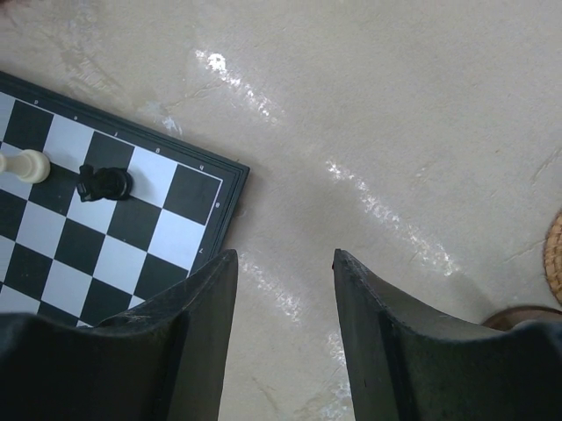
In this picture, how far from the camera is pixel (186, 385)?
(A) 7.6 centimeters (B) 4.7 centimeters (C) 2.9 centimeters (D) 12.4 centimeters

A

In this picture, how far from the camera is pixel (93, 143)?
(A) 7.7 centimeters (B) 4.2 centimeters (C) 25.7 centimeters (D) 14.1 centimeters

C

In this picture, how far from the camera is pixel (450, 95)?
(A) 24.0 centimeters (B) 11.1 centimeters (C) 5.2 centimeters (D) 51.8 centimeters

A

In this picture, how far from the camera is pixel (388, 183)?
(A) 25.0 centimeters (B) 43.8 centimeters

A

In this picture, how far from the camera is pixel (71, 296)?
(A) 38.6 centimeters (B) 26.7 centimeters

B

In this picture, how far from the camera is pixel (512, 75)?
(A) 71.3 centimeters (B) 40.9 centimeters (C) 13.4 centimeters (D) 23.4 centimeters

D

